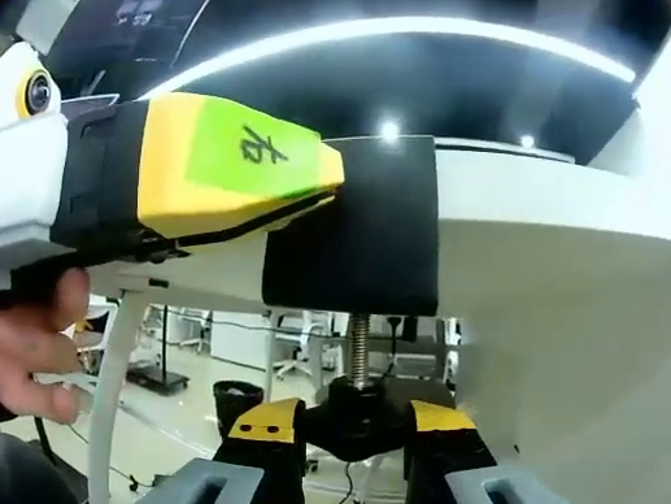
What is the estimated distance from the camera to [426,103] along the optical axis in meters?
2.610

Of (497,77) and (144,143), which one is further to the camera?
(497,77)

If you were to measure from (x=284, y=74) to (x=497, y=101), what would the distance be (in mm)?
2314

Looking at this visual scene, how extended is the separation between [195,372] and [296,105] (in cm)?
283.5

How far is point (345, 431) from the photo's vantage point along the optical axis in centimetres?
7.9

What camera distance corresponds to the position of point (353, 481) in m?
0.721

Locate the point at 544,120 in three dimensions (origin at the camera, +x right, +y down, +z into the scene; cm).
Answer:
(247.9, -168.0, 231.7)

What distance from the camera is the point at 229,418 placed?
0.913 meters

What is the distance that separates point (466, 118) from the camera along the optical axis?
8.866 ft

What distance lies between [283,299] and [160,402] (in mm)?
1594

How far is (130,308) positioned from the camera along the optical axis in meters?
0.422

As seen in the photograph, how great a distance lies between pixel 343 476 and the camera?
2.526ft

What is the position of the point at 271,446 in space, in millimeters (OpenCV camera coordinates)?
(-21, 58, 66)

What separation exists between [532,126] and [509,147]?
47.0 cm

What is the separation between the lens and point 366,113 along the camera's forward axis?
288.1 centimetres

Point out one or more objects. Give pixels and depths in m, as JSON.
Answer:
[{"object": "screw knob", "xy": [354, 411], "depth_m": 0.083}, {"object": "bench", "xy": [554, 237], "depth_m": 0.070}]

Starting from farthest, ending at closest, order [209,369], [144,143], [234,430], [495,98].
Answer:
[495,98] > [209,369] > [234,430] > [144,143]

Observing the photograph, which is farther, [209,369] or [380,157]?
[209,369]
